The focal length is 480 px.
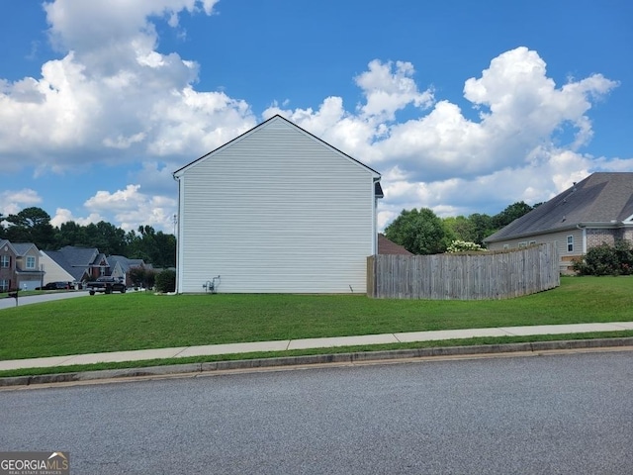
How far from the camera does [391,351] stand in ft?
28.6

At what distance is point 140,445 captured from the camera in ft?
16.0

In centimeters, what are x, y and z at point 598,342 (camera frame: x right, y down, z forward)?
(534, 199, 906)

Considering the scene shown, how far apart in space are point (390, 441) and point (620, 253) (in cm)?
2518

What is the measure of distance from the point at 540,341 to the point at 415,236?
183ft

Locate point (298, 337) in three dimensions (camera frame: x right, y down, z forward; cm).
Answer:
(-40, 220, 1052)

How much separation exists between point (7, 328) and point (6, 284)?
60.3m

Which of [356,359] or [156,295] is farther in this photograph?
[156,295]

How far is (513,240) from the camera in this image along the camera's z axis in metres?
37.6

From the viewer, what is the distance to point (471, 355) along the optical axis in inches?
343

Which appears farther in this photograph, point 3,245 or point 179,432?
point 3,245

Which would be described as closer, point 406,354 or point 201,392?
point 201,392

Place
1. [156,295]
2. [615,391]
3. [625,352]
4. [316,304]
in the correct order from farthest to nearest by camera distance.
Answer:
1. [156,295]
2. [316,304]
3. [625,352]
4. [615,391]

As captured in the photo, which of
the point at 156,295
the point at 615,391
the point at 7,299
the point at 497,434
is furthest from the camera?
the point at 7,299

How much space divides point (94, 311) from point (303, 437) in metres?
13.7

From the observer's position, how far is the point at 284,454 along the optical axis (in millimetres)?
4492

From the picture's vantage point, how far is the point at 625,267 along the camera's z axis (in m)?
24.6

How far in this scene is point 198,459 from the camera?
4.46m

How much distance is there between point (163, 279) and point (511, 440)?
22.5m

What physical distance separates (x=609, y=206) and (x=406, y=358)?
83.5 feet

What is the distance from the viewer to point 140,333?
11.7m

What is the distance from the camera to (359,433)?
4.94m

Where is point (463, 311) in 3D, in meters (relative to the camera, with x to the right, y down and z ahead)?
(4.27, 2.14, 13.95)
